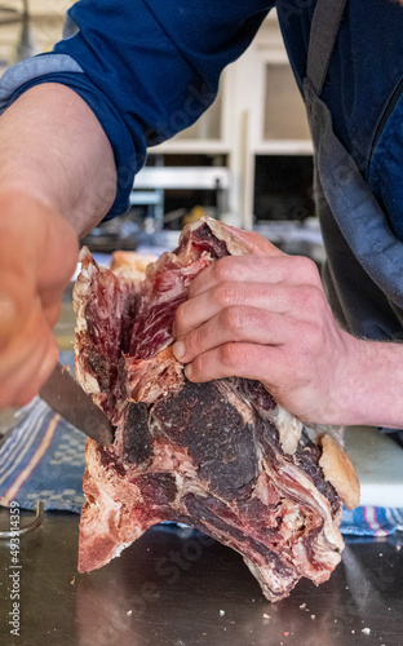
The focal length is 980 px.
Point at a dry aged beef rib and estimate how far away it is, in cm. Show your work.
Pixel: (196, 434)
Edges: (83, 251), (295, 584)
Apparent span = √((295 − 83)² + (584 − 251)²) = 395 px
Physical span ≈ 27.3 cm
Distance = focal length × physical span ÷ apparent span = 980 × 27.3 ÷ 395 = 67.7 cm
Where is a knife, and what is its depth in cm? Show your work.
Pixel: (76, 406)
Edges: (48, 377), (111, 442)
Apparent span = √((111 − 48)² + (442 − 377)²) = 91 px
Physical span ≈ 5.7 cm
Distance = focal length × physical span ÷ apparent span = 980 × 5.7 ÷ 91 = 61.4 cm
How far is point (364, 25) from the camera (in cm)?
74.5
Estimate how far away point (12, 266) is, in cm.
47.9
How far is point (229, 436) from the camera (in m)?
0.652
